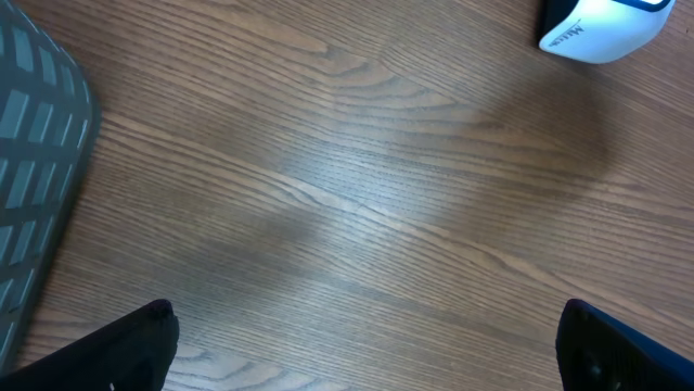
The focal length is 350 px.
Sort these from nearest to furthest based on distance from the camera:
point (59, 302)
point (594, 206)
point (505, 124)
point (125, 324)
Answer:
point (125, 324), point (59, 302), point (505, 124), point (594, 206)

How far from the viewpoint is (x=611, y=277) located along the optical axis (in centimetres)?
37.4

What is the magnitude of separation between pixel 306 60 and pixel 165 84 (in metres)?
0.118

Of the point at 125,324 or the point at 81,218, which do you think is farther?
the point at 81,218

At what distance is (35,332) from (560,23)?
0.509 m

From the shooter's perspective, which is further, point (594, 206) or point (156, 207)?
point (594, 206)

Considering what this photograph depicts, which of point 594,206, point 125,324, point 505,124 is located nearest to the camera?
point 125,324

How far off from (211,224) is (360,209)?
0.421 ft

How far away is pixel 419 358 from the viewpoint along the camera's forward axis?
33.3 cm

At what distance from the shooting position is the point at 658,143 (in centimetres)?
38.3

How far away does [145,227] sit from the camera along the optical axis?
0.286m

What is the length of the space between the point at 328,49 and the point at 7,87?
22.0cm

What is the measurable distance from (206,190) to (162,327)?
8.68 inches

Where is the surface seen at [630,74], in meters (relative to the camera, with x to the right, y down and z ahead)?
(0.302, -0.131, 0.374)

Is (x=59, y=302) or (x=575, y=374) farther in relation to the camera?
(x=59, y=302)

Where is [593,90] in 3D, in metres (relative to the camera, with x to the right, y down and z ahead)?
(0.256, -0.111, 0.366)

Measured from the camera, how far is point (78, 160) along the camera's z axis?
255 mm

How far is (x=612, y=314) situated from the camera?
1.231ft

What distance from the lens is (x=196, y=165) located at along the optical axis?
29.2 centimetres

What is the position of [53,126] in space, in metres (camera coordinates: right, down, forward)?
(-0.172, -0.041, 0.202)

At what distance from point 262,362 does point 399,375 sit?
0.417 feet

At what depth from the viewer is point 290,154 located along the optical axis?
306 mm

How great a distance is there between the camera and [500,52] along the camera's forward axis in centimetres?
34.4
